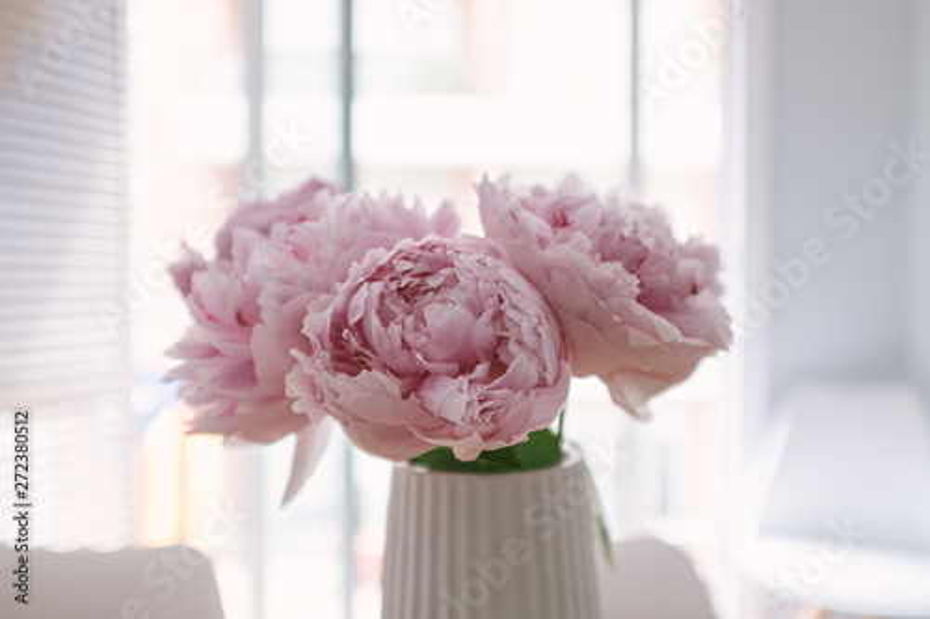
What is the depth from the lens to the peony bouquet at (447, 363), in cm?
44.6
